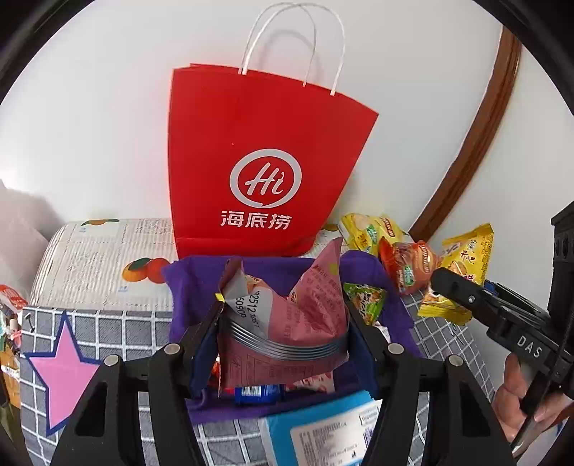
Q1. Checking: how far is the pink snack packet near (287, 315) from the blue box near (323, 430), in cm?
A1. Approximately 17.0 centimeters

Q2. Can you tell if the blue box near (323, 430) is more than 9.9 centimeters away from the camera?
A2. Yes

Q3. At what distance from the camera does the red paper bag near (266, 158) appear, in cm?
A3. Approximately 22.3 centimeters

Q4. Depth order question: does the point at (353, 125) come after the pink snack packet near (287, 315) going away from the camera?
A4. Yes

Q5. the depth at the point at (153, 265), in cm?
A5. Approximately 30.0 centimeters

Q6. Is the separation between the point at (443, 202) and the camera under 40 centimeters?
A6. No

